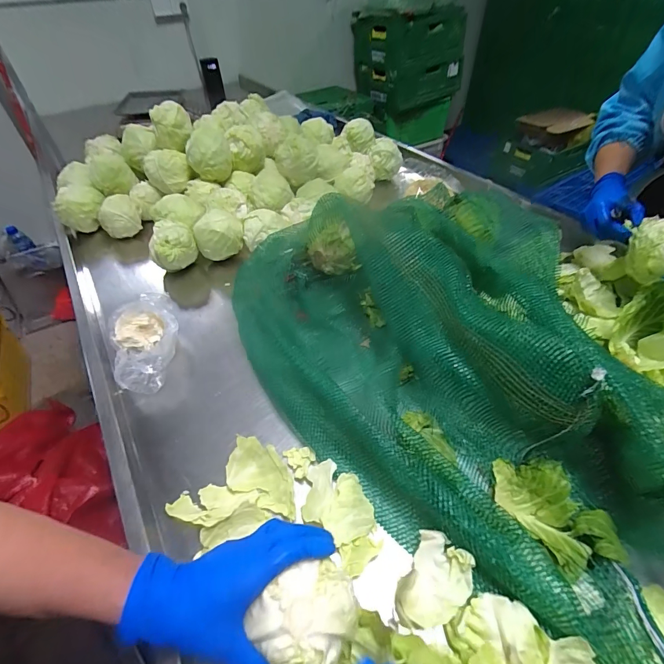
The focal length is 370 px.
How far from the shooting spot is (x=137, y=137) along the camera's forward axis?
94.0cm

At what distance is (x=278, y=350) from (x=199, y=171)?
2.032 ft

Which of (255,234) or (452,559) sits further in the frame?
(255,234)

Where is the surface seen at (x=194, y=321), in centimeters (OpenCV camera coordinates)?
(-28.4, -2.1, 75.4)

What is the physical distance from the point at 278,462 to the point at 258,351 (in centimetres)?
20.0

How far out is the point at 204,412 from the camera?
0.615 m

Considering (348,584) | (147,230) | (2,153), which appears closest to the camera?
(348,584)

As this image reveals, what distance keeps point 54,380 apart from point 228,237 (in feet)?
4.517

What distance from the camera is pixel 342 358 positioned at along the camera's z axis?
652mm

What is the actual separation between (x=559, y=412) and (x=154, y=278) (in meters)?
0.915

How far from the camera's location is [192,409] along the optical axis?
2.053ft

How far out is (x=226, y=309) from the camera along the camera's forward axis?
0.760m

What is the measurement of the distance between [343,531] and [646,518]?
357 millimetres

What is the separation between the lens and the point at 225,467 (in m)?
0.518

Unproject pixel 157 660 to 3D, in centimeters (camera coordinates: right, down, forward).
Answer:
(-16.8, 31.6, 35.2)

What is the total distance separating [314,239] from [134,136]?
59.6 centimetres

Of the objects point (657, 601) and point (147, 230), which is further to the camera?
point (147, 230)

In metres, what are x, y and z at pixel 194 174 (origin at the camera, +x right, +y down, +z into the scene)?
(-0.360, -0.412, 0.958)

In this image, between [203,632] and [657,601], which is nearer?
[203,632]

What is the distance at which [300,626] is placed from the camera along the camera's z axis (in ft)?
1.021

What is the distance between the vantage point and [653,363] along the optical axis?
1.962ft

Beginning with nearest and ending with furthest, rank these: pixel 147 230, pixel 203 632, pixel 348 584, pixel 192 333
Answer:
pixel 203 632
pixel 348 584
pixel 192 333
pixel 147 230

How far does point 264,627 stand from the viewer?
0.310m
